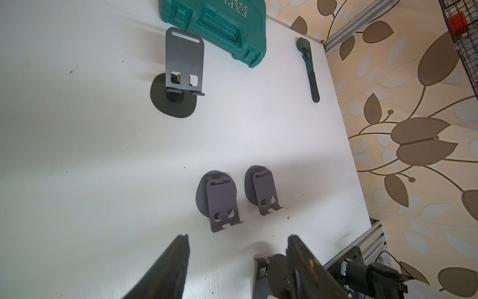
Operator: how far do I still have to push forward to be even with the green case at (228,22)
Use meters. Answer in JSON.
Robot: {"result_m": 0.390}
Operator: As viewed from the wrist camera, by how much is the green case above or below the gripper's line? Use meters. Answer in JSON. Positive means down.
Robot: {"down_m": -0.156}
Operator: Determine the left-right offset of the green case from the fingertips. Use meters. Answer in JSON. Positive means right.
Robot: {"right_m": -0.023}
